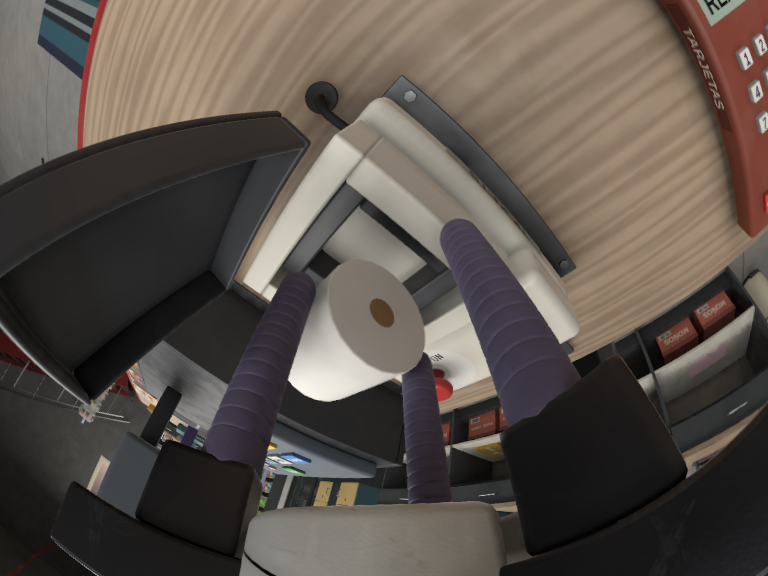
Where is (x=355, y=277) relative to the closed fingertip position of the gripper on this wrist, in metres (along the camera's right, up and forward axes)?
(-0.017, 0.008, -0.004)

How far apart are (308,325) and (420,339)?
5.6 cm

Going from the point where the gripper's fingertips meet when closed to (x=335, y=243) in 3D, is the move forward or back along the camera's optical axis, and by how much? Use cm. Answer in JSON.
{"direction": "forward", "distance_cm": 8.0}

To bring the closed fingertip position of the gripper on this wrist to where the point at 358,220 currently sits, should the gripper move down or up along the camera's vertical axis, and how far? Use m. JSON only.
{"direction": "up", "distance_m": 0.051}

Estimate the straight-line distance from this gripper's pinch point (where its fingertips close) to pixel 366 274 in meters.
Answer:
0.016

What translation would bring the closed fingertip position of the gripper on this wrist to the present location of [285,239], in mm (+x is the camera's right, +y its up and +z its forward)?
(-63, 32, 28)

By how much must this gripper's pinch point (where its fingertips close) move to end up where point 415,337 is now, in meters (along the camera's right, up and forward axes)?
(0.012, -0.022, 0.004)

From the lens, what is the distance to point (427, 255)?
181mm

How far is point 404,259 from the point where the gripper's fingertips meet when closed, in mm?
83

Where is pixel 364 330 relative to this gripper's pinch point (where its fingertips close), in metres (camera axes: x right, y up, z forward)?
(-0.012, -0.015, -0.017)

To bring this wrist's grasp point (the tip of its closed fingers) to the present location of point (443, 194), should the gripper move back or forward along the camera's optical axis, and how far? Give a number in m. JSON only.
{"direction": "forward", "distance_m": 0.028}

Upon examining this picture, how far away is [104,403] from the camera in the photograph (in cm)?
459.1

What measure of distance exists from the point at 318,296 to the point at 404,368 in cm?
5.0

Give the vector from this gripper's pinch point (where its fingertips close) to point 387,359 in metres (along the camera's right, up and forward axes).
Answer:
(-0.002, -0.028, -0.017)

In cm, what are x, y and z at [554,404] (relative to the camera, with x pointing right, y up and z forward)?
(2.7, -1.9, 3.9)

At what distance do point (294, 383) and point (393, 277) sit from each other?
0.078m

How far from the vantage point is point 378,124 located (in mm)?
155

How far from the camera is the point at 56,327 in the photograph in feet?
0.211

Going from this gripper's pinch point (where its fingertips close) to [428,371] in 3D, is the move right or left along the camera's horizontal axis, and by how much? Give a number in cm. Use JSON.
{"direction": "right", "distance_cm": 1.9}

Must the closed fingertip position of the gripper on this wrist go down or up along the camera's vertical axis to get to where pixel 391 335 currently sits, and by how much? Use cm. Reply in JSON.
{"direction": "down", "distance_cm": 1.9}
